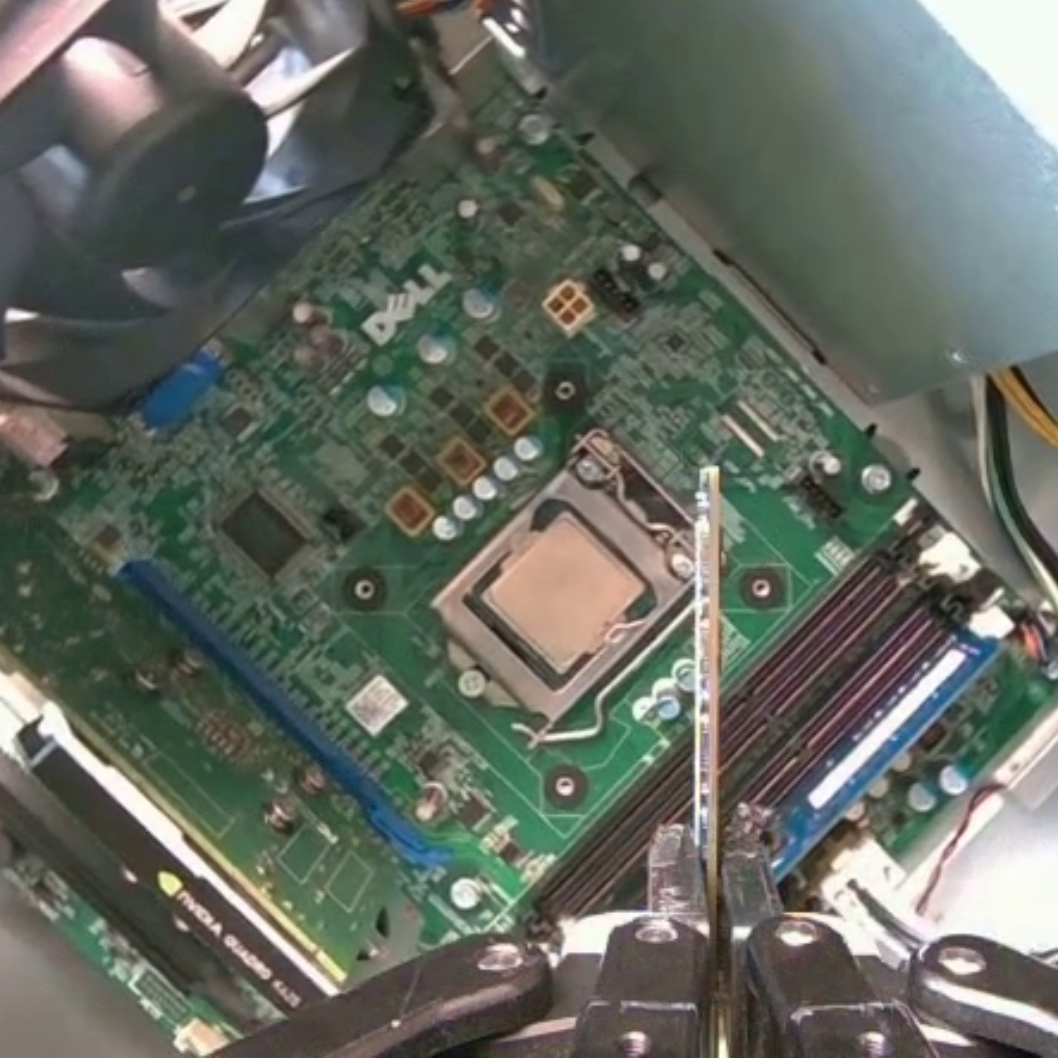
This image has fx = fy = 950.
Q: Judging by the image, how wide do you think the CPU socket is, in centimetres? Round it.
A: About 7cm.
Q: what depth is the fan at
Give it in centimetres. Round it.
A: The camera is 14cm from the fan.
